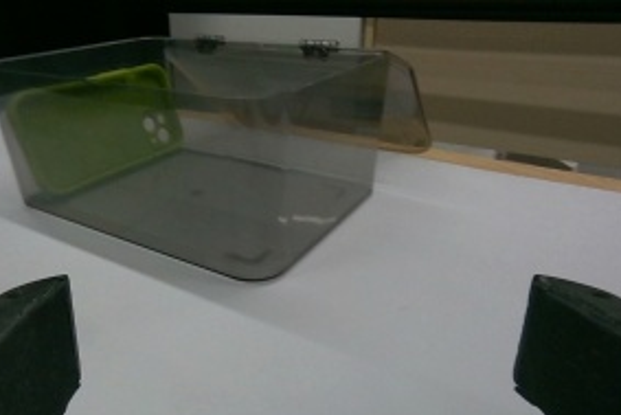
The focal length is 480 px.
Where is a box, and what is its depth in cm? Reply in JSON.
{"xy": [192, 146], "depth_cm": 23.4}
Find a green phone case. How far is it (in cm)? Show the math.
Location: (97, 124)
Edge pixels: (83, 80), (108, 175)
Size in pixels = sqrt((108 - 83)**2 + (175 - 80)**2) = 98 px
Real size ~ 5.3 cm
Distance = focal length * real size / size in pixels = 480 * 5.3 / 98 = 26.0 cm
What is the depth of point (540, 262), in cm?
27.0
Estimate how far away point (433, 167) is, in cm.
39.8
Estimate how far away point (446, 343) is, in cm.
21.3
